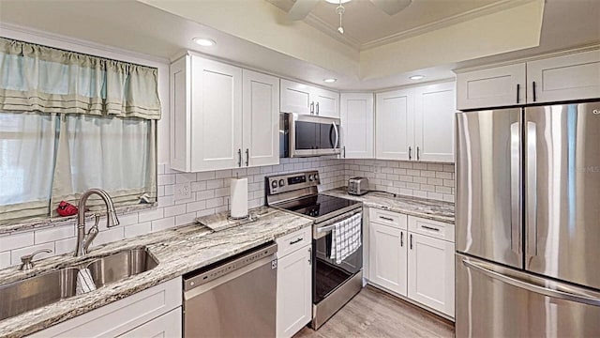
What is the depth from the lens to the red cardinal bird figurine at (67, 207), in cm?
167.5
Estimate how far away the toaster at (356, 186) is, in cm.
335.5
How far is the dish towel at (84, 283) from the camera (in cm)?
153.3
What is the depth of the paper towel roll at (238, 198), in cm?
227.7
